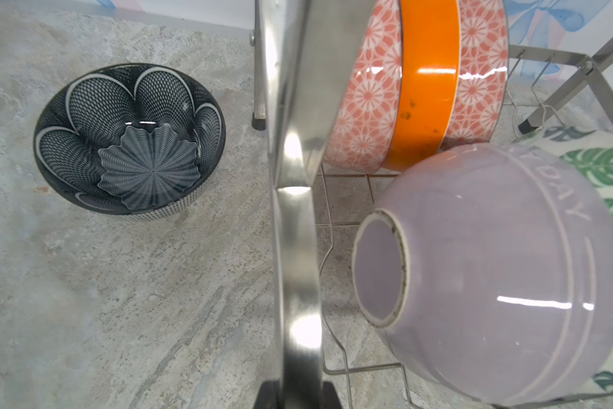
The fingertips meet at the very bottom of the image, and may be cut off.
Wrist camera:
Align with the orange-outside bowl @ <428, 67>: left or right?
Right
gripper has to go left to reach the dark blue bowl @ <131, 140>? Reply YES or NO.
YES
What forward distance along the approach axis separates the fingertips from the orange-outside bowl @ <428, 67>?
10.1 centimetres
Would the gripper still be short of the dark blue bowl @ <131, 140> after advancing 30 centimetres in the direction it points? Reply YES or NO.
NO
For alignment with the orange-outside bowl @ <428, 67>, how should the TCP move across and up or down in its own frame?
6.3 centimetres right, then 8.6 centimetres up
